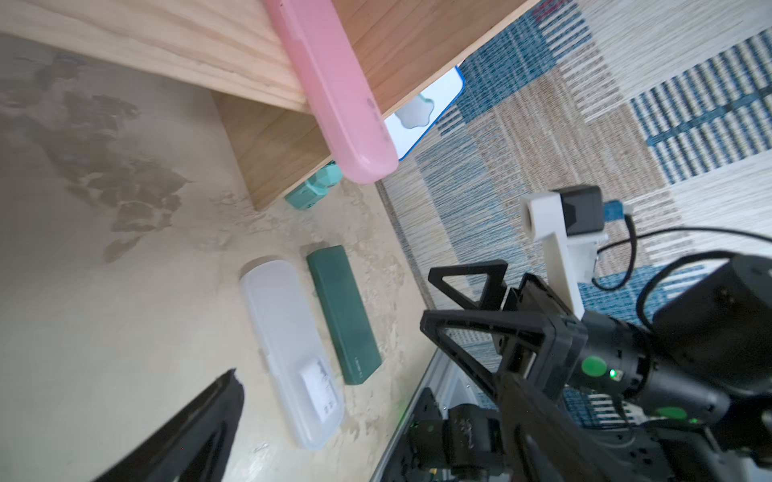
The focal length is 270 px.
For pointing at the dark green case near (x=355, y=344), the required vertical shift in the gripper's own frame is down.
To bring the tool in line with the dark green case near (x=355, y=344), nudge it left.
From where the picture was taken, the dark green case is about 40.9 cm away.
